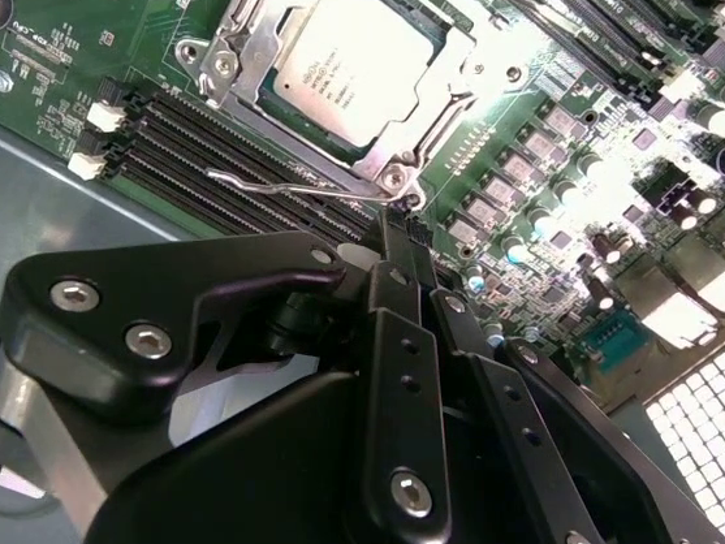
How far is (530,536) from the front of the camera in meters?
0.07

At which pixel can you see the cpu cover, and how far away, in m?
(238, 50), 0.166 m

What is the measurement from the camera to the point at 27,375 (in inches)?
2.70

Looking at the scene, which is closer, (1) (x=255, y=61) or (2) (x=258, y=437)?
(2) (x=258, y=437)

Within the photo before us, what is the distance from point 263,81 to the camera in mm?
170

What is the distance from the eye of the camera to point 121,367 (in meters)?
0.07

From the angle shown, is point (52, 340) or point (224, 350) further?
point (224, 350)

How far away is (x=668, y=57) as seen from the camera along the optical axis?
160mm

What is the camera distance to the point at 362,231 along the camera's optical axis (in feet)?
0.67

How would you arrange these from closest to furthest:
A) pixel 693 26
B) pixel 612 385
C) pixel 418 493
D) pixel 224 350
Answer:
pixel 418 493 < pixel 224 350 < pixel 693 26 < pixel 612 385

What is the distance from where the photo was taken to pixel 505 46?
0.548 ft

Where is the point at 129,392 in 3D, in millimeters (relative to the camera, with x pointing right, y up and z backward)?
(-30, -15, -66)

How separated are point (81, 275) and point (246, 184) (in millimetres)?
124

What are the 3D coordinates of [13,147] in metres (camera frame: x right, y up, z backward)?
(-0.128, 0.046, -0.185)

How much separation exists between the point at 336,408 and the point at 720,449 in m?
0.15

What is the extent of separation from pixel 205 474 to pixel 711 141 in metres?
0.20

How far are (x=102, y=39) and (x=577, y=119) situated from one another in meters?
0.17

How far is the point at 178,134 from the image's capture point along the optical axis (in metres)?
0.18
